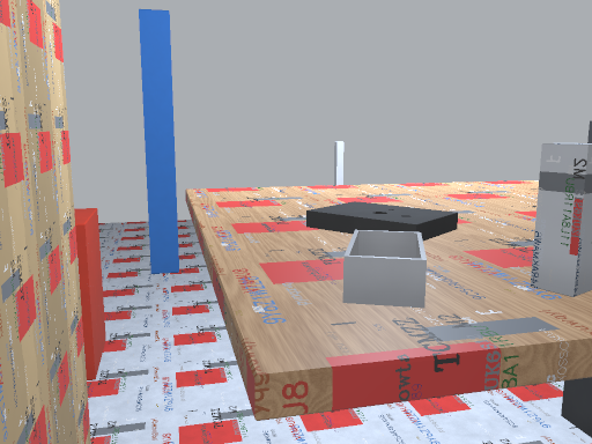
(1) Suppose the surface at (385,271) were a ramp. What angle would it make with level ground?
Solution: 90 degrees
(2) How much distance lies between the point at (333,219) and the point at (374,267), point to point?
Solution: 319 millimetres
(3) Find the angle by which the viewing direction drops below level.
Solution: 10 degrees
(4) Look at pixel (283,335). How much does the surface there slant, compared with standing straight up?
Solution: 90 degrees
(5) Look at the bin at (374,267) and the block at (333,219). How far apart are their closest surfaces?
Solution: 131 millimetres
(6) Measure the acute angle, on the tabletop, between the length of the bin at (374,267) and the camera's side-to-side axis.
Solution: 79 degrees
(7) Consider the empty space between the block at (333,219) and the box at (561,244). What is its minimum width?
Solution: 188 millimetres
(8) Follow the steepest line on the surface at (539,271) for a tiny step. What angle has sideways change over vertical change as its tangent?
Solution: 0 degrees
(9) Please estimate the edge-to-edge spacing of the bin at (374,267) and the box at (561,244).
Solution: 99 millimetres
